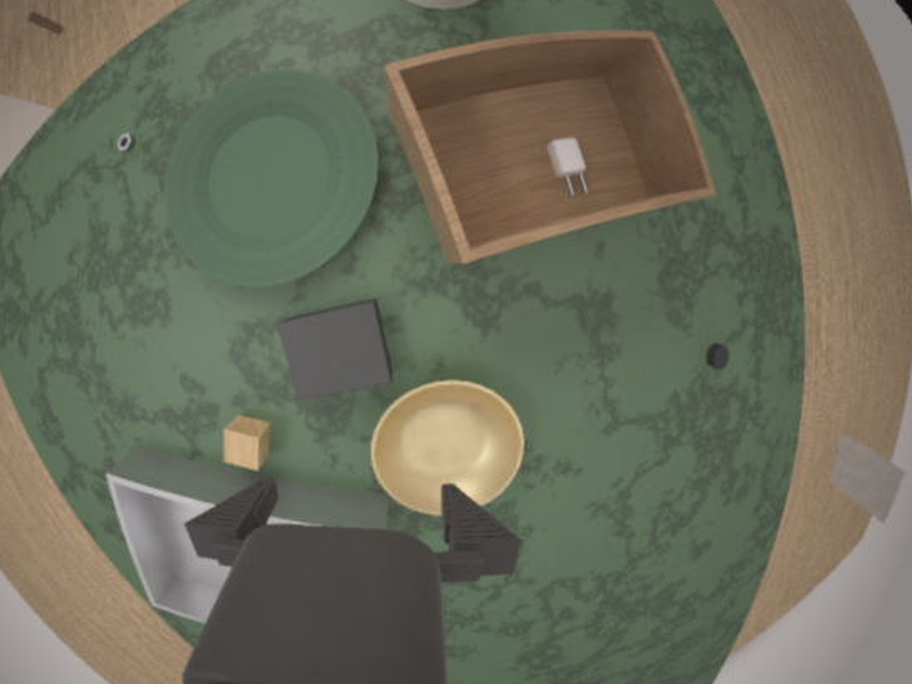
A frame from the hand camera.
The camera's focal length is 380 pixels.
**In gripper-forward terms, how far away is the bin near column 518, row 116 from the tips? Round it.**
0.16 meters.

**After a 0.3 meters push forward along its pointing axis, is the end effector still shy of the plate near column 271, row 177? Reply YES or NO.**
NO.

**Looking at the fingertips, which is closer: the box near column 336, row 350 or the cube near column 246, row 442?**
The box.

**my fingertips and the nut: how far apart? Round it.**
0.37 meters.

